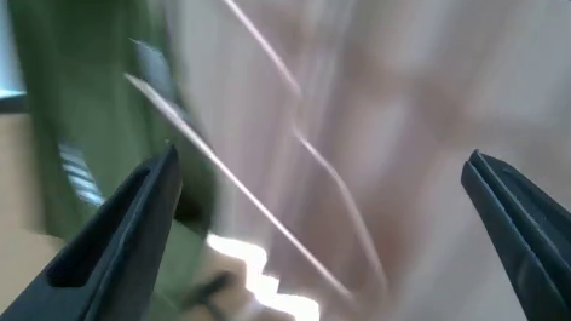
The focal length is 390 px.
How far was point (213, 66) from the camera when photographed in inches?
37.75

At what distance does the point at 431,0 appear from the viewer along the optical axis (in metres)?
0.556

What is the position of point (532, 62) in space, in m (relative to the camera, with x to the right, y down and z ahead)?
(0.319, -0.126, 0.498)

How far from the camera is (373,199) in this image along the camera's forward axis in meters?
0.802

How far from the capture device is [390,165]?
734 millimetres

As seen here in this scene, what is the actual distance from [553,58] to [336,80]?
348mm

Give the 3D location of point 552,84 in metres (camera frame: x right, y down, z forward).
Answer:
(0.341, -0.097, 0.491)

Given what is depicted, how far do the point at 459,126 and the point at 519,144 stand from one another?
9.0 cm

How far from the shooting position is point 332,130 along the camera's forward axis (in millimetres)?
801

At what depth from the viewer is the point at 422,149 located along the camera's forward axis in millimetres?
670

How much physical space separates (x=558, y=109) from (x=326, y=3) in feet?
1.278

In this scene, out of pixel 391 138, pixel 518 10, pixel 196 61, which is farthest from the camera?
pixel 196 61

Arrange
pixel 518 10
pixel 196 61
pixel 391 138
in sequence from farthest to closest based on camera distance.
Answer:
pixel 196 61
pixel 391 138
pixel 518 10

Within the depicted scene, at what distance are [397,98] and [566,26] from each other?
256mm

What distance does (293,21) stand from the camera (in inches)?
28.95

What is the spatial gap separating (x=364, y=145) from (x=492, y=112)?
0.248 metres

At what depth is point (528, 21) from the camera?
0.483m

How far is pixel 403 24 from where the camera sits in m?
0.598

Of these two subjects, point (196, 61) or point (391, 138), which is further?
point (196, 61)

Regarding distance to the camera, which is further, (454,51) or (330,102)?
(330,102)

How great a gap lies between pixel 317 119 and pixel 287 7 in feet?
0.723

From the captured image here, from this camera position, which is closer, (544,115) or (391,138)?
(544,115)

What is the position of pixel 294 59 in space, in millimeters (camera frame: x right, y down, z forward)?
(20, -195, 777)
